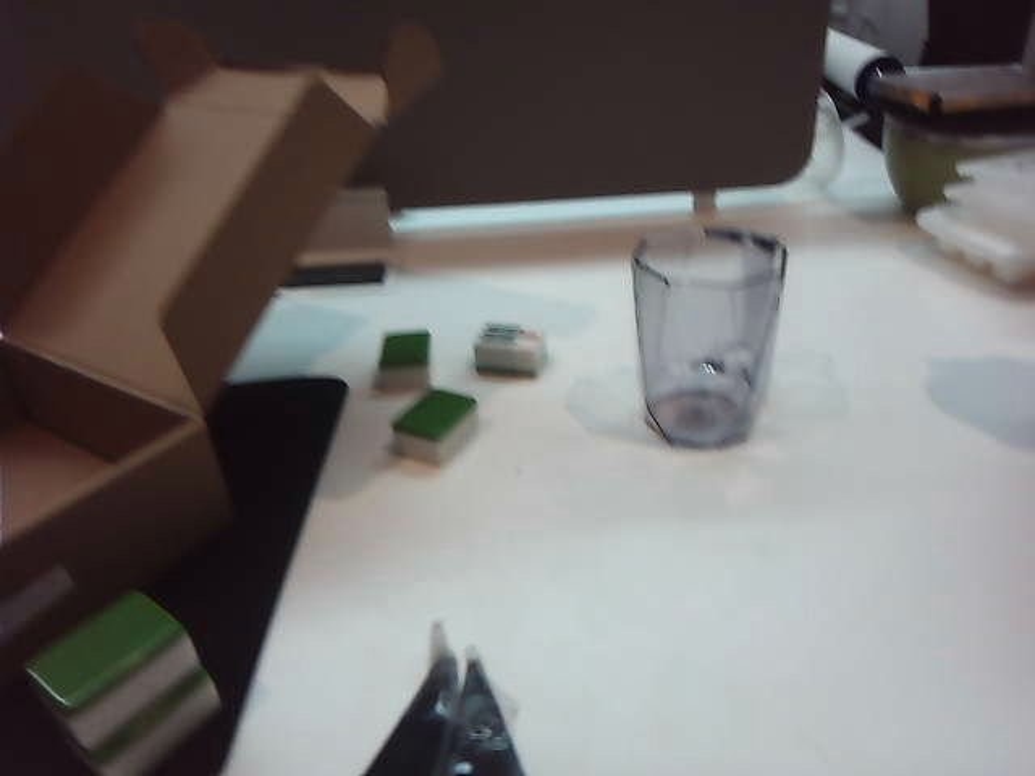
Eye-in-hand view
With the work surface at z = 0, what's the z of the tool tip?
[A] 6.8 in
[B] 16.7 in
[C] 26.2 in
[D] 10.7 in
[A] 6.8 in
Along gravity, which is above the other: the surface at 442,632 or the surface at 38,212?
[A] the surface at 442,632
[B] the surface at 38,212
[B] the surface at 38,212
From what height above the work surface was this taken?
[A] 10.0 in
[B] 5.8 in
[A] 10.0 in
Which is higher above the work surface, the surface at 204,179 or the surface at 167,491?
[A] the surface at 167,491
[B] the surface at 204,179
[B] the surface at 204,179
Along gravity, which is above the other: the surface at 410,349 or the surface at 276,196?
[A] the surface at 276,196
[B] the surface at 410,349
[A] the surface at 276,196
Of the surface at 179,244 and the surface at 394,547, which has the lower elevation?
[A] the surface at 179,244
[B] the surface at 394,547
[B] the surface at 394,547
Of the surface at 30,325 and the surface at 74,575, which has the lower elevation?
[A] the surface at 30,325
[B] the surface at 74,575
[B] the surface at 74,575
